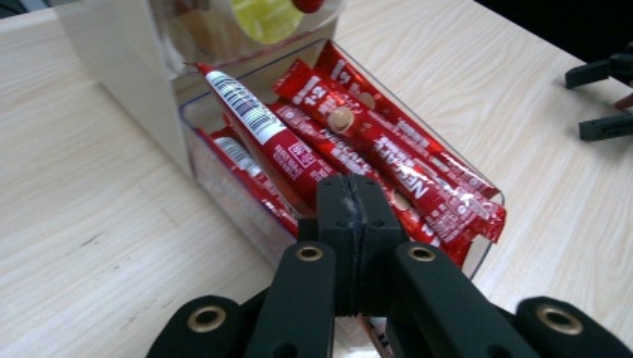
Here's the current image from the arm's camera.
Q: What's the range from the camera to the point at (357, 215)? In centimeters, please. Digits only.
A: 8.6
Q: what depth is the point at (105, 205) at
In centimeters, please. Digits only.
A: 21.6
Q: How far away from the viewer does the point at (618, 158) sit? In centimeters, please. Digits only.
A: 33.9
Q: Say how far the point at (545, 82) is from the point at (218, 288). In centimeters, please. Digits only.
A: 44.2
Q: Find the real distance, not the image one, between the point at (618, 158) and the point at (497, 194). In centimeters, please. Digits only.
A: 25.0
